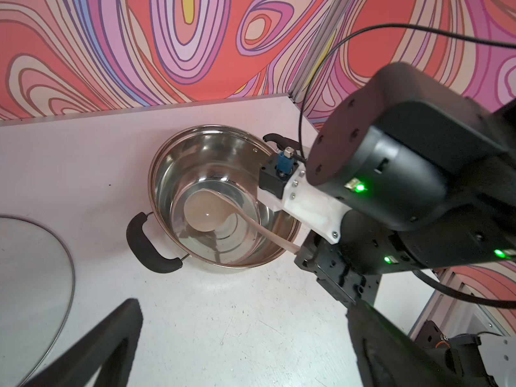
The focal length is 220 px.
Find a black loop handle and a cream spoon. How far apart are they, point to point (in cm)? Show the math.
Black loop handle: at (149, 247), depth ≈ 26.6 cm
Cream spoon: at (203, 213), depth ≈ 38.6 cm
Gap across the image ≈ 5.0 cm
Depth gap = 38.6 - 26.6 = 12.0 cm
Total distance = √(gap across the image² + depth gap²) = √(5.0² + 12.0²) = 13.0 cm
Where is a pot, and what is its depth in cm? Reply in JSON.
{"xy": [176, 160], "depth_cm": 38.6}
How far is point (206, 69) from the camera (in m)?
0.60
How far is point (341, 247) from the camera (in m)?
0.19
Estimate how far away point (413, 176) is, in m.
0.10
